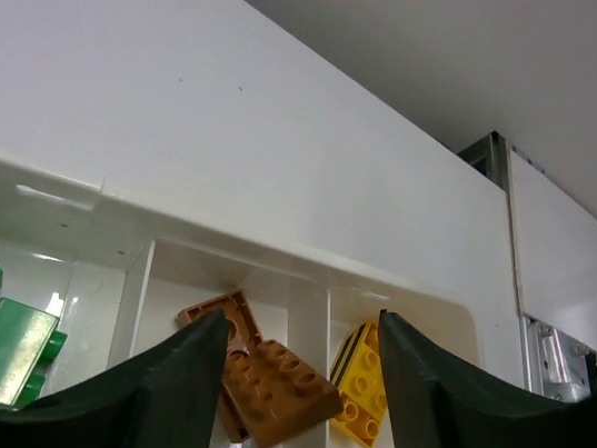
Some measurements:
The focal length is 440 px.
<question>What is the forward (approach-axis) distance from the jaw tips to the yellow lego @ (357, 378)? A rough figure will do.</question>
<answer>0.02 metres</answer>
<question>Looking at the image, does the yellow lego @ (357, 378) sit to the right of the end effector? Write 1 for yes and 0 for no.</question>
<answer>1</answer>
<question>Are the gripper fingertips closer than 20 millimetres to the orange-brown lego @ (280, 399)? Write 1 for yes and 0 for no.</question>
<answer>0</answer>
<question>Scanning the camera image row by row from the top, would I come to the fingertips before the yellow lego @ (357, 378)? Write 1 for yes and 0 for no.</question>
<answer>1</answer>
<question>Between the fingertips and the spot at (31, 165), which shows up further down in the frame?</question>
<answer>the fingertips</answer>
